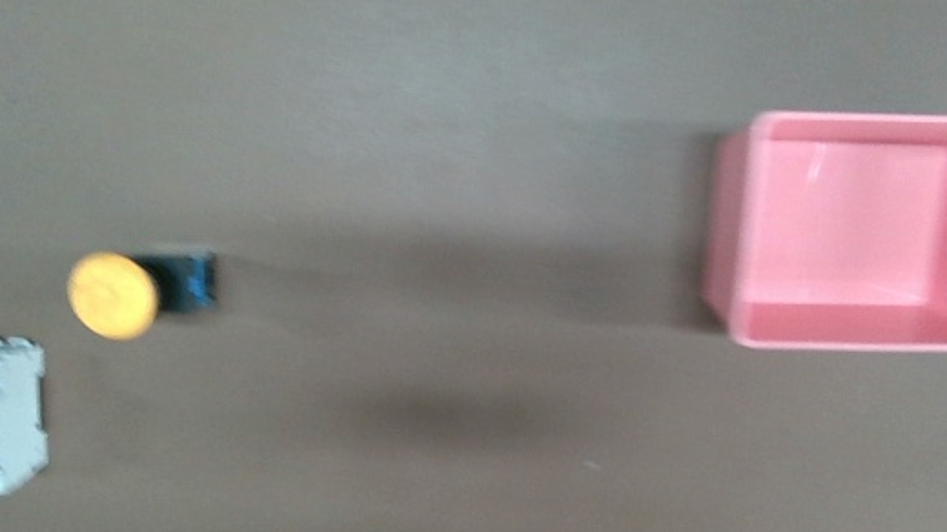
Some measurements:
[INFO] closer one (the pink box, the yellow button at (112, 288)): the yellow button
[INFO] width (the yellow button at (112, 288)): 4.0 centimetres
